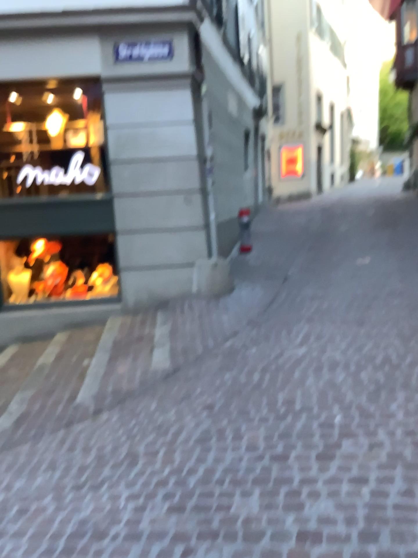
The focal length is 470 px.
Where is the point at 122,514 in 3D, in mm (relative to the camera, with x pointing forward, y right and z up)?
(2256, -414, -1161)

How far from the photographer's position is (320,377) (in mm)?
3510

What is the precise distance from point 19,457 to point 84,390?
101cm

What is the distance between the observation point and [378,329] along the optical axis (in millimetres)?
4301

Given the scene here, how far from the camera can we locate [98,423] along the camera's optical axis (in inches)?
135

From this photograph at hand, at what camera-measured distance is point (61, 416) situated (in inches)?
145

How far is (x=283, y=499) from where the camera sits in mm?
2148

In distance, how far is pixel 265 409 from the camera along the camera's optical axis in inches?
123

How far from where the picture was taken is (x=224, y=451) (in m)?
2.67

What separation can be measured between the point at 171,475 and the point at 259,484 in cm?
50

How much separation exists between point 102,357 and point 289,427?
2.49 m

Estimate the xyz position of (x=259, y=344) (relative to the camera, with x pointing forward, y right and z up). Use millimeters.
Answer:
(4445, 484, -677)

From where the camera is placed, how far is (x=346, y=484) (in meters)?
2.19

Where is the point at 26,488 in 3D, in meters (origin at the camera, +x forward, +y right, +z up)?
(2.68, -1.04, -1.23)

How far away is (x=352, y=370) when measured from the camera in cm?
352

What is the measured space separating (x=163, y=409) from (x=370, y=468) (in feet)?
5.28
